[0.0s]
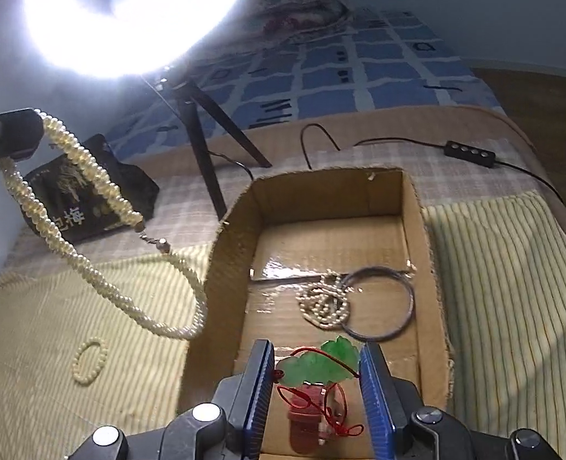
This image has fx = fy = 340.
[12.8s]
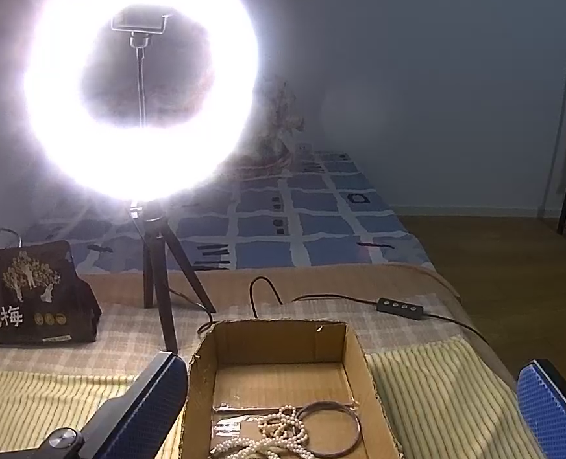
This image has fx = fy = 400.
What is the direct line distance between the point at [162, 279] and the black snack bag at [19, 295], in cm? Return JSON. {"result_cm": 22.5}
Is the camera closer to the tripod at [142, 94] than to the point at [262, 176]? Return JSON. {"result": true}
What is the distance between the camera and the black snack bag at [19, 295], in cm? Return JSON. {"result_cm": 47.5}
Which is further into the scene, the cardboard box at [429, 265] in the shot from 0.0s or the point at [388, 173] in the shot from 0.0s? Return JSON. {"result": "point at [388, 173] in the shot from 0.0s"}
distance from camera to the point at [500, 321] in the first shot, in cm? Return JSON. {"result_cm": 23.6}
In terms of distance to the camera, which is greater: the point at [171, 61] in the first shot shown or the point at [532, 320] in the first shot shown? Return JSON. {"result": "point at [171, 61] in the first shot shown"}
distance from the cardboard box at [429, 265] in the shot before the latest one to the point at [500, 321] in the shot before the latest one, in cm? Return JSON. {"result_cm": 9.0}
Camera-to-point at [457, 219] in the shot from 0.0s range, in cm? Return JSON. {"result_cm": 32.1}
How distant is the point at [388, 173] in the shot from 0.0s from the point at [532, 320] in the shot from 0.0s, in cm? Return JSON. {"result_cm": 19.4}
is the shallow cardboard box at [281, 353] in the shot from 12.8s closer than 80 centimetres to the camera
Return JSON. {"result": true}
